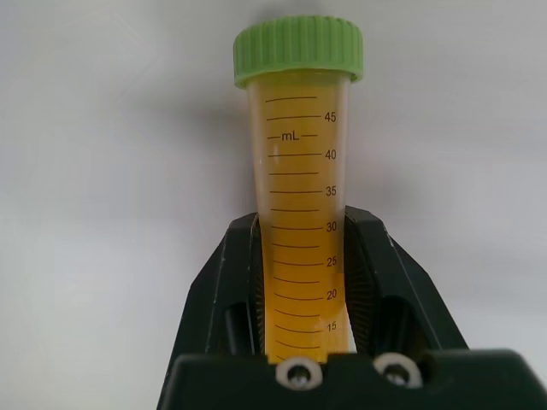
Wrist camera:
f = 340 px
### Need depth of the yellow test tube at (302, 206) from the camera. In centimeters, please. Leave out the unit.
8.3

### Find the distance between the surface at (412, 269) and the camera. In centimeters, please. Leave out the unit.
6.9

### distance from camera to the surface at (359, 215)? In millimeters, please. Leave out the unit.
88

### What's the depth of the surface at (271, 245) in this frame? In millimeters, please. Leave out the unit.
90

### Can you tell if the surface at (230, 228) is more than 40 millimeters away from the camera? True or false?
true

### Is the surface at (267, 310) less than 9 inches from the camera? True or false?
true

